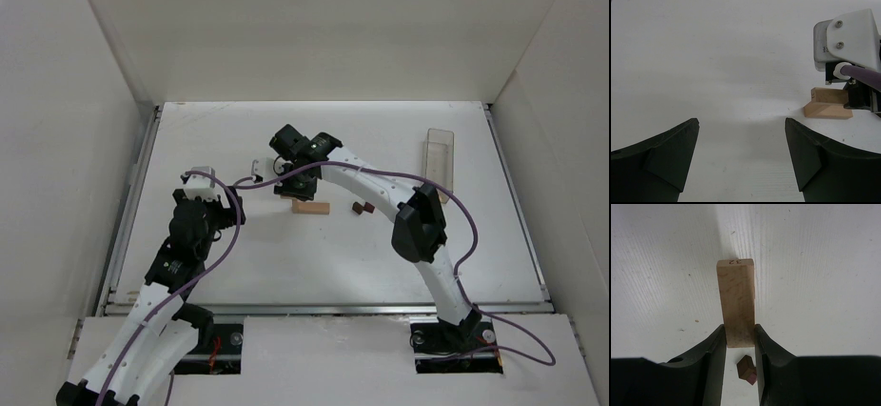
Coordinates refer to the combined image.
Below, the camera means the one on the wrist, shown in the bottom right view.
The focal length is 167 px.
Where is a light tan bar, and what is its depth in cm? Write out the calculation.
Position in the image: (736, 296)
Endpoints: (721, 304), (754, 302)
Apparent size = √((754 − 721)² + (304 − 302)²) = 33 px
True size ≈ 2.4 cm
Distance = focal length × true size / apparent size = 167 × 2.4 / 33 = 12.1 cm
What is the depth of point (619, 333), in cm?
22.7
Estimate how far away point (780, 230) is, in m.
0.198
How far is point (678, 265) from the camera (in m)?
0.196
